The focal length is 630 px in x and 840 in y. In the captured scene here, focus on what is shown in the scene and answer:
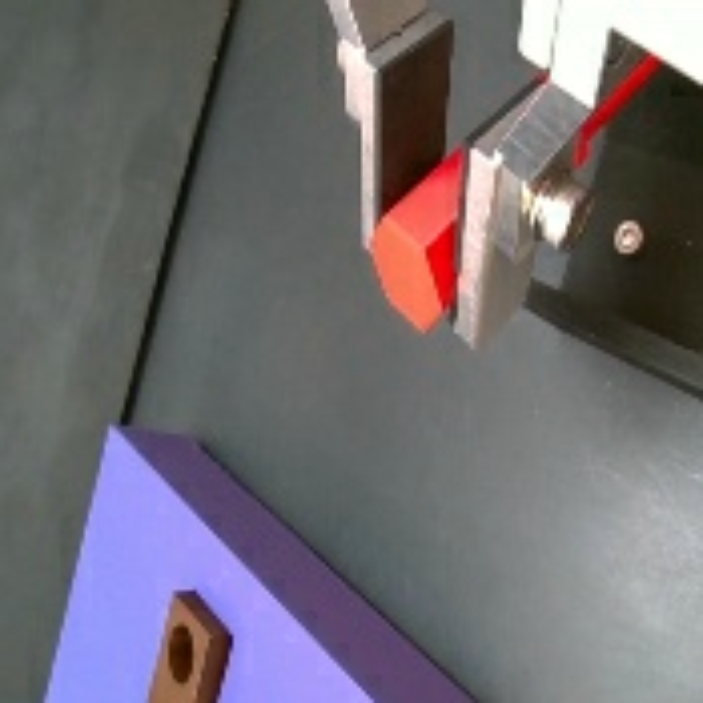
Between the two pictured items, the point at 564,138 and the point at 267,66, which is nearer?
the point at 564,138

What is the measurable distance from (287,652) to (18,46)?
33.1 centimetres

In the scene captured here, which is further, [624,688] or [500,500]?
[500,500]

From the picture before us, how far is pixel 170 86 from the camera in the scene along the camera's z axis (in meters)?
0.418

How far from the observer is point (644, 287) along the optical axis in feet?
0.729

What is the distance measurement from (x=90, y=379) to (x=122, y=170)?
10.5 cm

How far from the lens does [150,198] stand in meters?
0.424

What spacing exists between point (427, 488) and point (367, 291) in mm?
83

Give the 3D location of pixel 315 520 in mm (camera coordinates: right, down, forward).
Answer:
(-18, 65, 321)

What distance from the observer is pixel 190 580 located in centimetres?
29.4

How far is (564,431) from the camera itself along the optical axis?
9.55 inches

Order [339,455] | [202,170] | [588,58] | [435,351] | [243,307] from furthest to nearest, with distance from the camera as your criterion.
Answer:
1. [202,170]
2. [243,307]
3. [339,455]
4. [435,351]
5. [588,58]

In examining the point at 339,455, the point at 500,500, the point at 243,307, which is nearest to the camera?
the point at 500,500

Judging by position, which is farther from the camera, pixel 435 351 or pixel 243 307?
pixel 243 307

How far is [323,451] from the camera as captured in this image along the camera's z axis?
324 millimetres

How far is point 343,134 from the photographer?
34.4cm

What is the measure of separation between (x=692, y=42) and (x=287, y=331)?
0.970ft

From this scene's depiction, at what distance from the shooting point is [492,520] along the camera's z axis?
0.258 metres

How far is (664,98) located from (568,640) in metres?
0.152

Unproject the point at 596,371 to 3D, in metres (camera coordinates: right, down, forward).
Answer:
(0.095, 0.006, 0.237)

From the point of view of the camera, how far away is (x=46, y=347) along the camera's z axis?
1.402 ft

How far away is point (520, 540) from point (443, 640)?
4.9 cm

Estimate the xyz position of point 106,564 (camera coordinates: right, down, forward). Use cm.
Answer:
(-13.0, 8.5, 34.1)
